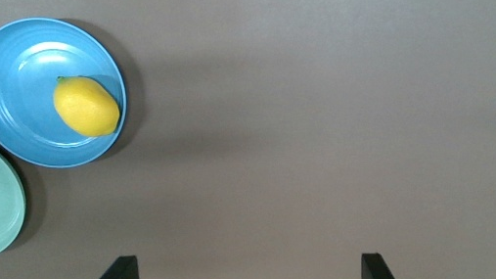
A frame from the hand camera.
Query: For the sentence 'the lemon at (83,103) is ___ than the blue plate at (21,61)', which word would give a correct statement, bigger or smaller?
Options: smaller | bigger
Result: smaller
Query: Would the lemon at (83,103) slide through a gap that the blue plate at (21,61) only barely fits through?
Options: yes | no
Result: yes
